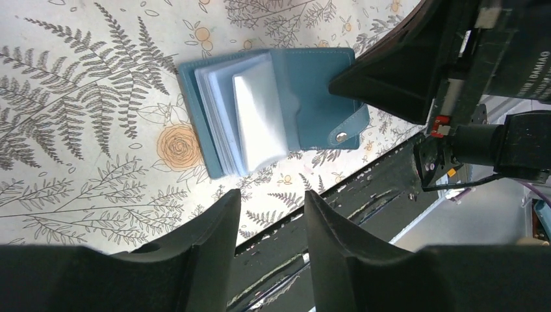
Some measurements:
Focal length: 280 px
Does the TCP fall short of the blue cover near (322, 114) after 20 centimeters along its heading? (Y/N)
N

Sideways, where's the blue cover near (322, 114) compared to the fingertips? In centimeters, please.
Best guess: 4.3 centimeters to the right.

